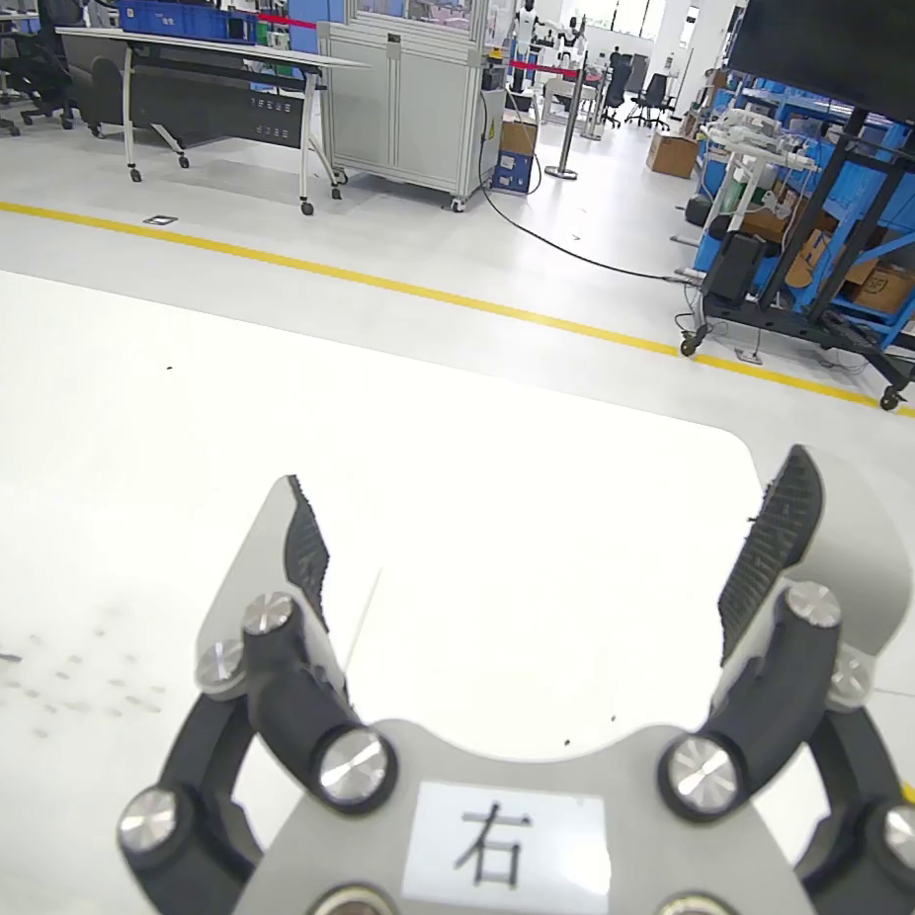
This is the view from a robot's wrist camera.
How long is the white label at (484, 847) physically in centimeters? Answer: 2.2 cm
For this image, determine the depth of the white label at (484, 847). Use centimeters. Answer: 5.0 cm
